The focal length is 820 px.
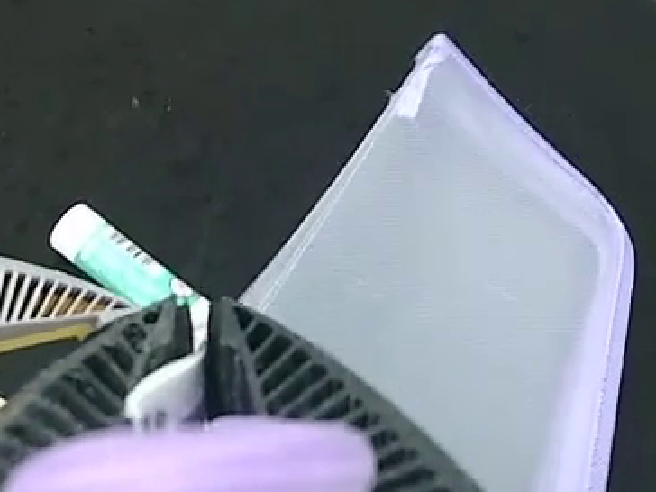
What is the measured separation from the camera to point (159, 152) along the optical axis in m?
0.339

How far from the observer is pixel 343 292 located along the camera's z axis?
312 mm

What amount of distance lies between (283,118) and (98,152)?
8.2 cm

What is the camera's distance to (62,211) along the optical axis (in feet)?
1.055

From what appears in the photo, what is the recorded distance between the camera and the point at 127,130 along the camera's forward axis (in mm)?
340

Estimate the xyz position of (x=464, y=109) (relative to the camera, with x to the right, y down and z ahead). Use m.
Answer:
(0.061, -0.062, 0.372)

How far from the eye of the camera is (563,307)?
13.55 inches

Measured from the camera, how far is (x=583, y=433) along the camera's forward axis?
0.329 meters

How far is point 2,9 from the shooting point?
0.351 m

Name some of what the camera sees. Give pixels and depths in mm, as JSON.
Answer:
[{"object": "white tube", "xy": [116, 262], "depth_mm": 304}]

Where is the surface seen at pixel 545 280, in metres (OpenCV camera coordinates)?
(0.087, 0.013, 0.344)

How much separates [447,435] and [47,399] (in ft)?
0.746

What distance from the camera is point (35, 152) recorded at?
32.9cm

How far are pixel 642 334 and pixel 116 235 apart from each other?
0.706ft

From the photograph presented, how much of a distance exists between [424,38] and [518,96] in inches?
2.00
